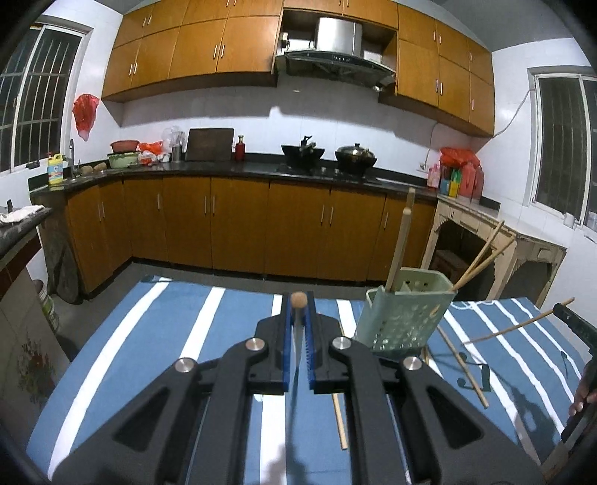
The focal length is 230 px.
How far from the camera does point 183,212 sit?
1438mm

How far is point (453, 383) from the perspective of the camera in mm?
267

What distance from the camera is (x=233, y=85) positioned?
1.590 meters

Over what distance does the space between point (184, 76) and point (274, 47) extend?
0.701m

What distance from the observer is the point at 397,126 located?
68.91 inches

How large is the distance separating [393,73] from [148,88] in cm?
199.7

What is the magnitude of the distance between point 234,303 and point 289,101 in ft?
5.966

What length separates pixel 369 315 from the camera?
307 millimetres

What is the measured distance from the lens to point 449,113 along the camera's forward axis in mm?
1354

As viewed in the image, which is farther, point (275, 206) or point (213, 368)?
point (275, 206)

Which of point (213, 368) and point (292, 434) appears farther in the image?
point (292, 434)

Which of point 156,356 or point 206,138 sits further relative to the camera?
point 206,138

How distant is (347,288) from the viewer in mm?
1662

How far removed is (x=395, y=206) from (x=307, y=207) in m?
0.603

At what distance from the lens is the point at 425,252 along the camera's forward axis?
4.999ft

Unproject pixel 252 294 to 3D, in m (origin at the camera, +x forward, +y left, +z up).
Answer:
(0.466, 0.095, -0.107)

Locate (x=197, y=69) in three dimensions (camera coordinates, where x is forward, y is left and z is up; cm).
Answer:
(122.2, 75.3, 130.0)
